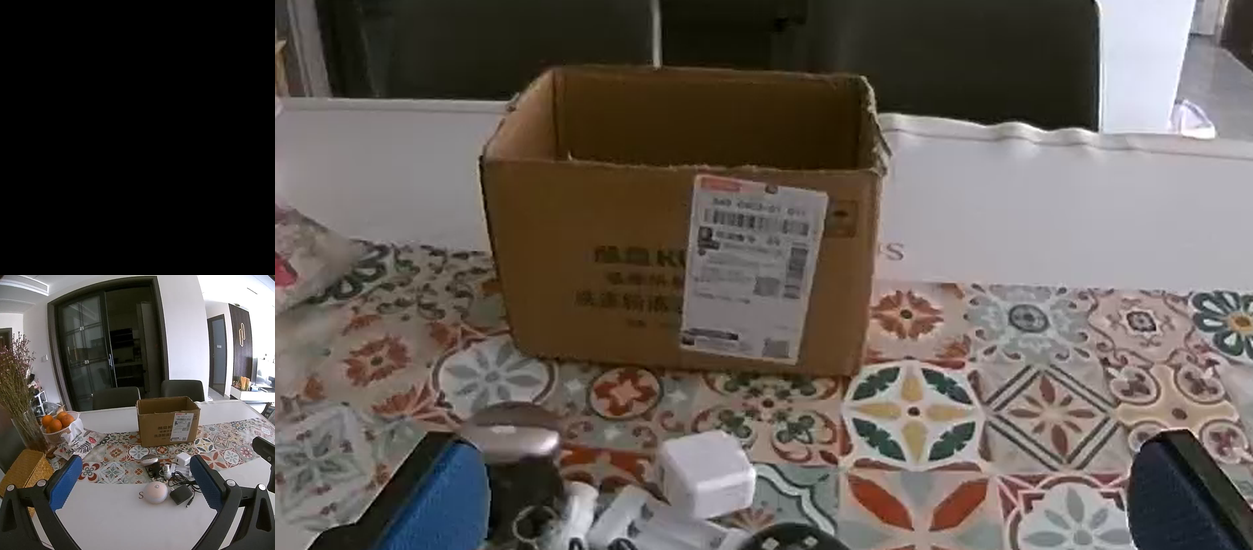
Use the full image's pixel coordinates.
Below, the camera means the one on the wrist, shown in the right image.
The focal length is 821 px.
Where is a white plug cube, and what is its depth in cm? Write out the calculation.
Location: (705, 476)
Endpoints: (658, 486), (753, 467)
Apparent size = √((753 − 658)² + (486 − 467)²) = 97 px
True size ≈ 5.2 cm
Depth = focal length × true size / apparent size = 821 × 5.2 / 97 = 44.0 cm
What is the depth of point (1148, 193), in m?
0.77
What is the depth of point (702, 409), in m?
0.50
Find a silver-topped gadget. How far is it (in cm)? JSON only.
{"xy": [518, 433], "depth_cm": 43.6}
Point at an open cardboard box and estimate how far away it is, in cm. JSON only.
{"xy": [690, 238], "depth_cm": 46.6}
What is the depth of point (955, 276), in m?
0.63
